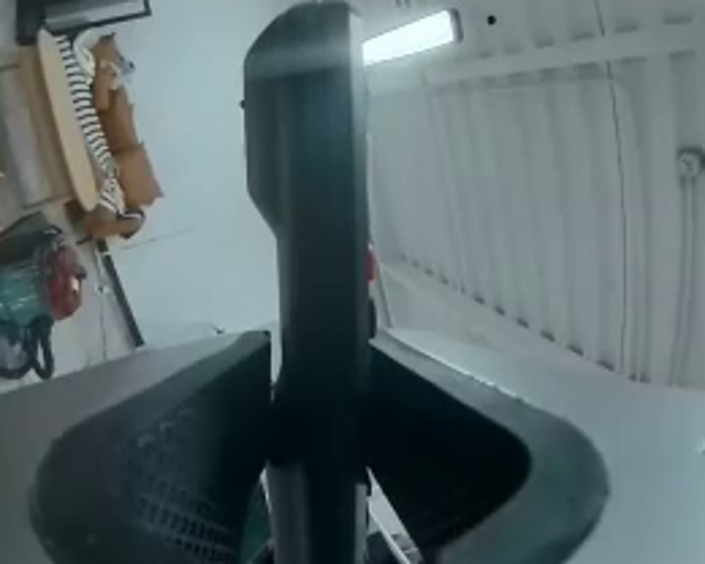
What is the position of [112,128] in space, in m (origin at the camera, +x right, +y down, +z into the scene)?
(-1.923, -1.114, 2.777)

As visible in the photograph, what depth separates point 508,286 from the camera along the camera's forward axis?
3095mm

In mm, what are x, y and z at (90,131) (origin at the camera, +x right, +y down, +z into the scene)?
(-1979, -1015, 2577)

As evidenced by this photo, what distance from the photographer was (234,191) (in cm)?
365.3

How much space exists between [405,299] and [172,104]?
3045 mm

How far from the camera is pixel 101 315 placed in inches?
121.17

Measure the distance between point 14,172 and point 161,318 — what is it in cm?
212.1

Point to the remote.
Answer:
[307, 310]

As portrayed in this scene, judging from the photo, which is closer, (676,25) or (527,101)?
(676,25)

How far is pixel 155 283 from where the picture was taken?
3.63 meters

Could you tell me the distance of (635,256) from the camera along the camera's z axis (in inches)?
78.41

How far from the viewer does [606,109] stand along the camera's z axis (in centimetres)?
173.1

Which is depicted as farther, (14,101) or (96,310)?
(96,310)

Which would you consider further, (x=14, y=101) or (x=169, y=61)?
(x=169, y=61)

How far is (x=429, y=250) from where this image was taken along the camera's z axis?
12.951 feet

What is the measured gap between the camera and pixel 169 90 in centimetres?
308.0

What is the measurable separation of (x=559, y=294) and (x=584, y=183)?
824 mm

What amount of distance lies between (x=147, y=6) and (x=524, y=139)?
2891mm
